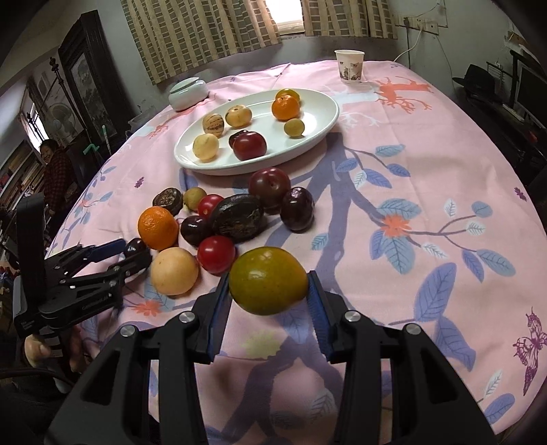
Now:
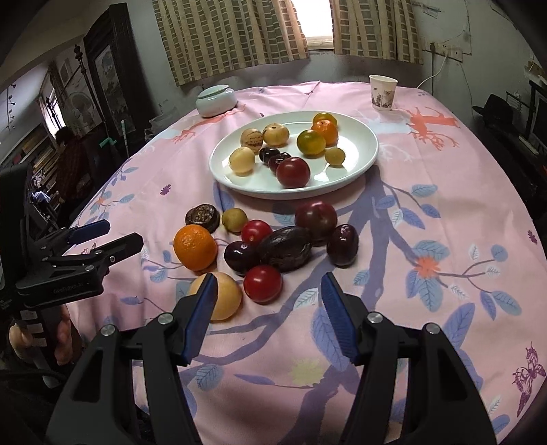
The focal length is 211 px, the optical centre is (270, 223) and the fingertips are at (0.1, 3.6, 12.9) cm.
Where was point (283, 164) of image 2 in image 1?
[238, 140]
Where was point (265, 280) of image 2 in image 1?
[216, 249]
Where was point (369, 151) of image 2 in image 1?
[327, 117]
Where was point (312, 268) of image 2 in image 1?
[267, 236]
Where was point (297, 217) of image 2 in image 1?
[250, 187]
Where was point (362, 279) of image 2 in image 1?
[320, 242]
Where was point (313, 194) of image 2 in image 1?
[269, 165]
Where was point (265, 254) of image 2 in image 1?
[214, 223]
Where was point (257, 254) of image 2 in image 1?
[209, 225]
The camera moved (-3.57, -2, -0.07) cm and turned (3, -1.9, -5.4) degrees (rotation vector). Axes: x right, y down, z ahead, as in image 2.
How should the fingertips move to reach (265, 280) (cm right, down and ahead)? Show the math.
Same point in image 1: (216, 249)
Lens distortion: small
Without the rotation = (216, 249) rotated by (-3, 1.9, 5.4) degrees = (220, 255)
Parallax in x = 220 - 265 = -45 px
Pixels from centre = 220 - 270 = -50 px
Depth = (focal length · move right - pixels from centre · move ahead) / parallax = (211 · (-3.57) - (-50) · (-0.07)) / (-45) = (-753.27 - 3.5) / (-45) = -756.77 / (-45) = 16.8 cm
Right of the camera = (x - centre x) · depth / focal length = (265 - 270) · 16.8 / 211 = -0.4 cm
Down from the camera = (y - centre y) · depth / focal length = (280 - 223) · 16.8 / 211 = 4.5 cm
Offset = (right, down, depth) - fingertips = (-0.4, 4.5, 16.8) - (0.1, 3.6, 12.9) = (-0.5, 0.9, 3.9) cm
Between the fingers? no
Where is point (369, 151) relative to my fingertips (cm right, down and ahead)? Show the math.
Same point in image 1: (327, 117)
Lens distortion: too large to triangulate
Depth ≈ 25.8 cm
Right of the camera ≈ 13.7 cm
Down from the camera ≈ -10.1 cm
Offset = (right, down, depth) - fingertips = (13.7, -10.1, 25.8) - (0.1, 3.6, 12.9) = (13.6, -13.7, 12.9) cm
Between the fingers? no
